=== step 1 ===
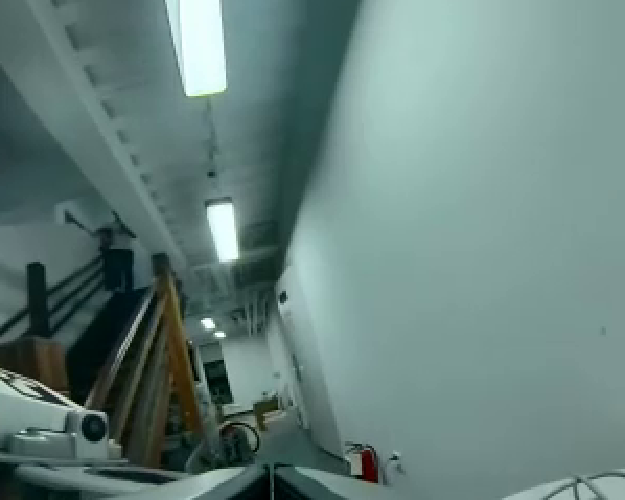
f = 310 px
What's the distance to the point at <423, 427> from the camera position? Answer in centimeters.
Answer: 114 centimeters
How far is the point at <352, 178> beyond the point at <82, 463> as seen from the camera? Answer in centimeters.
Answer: 135 centimeters
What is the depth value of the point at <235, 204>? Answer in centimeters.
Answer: 279 centimeters
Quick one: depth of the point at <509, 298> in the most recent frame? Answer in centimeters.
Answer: 72 centimeters
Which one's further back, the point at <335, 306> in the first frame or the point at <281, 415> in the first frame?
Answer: the point at <281, 415> in the first frame
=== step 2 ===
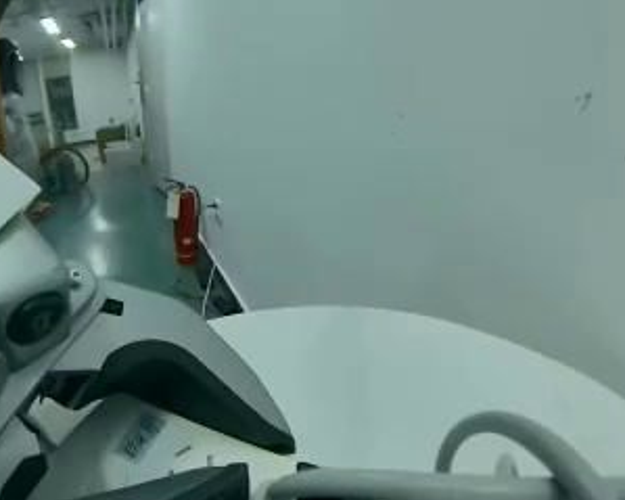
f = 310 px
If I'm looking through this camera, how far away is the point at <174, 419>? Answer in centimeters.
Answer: 12 centimeters
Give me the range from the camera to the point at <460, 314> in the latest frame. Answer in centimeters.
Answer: 41 centimeters
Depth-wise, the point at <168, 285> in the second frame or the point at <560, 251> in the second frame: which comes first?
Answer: the point at <560, 251> in the second frame
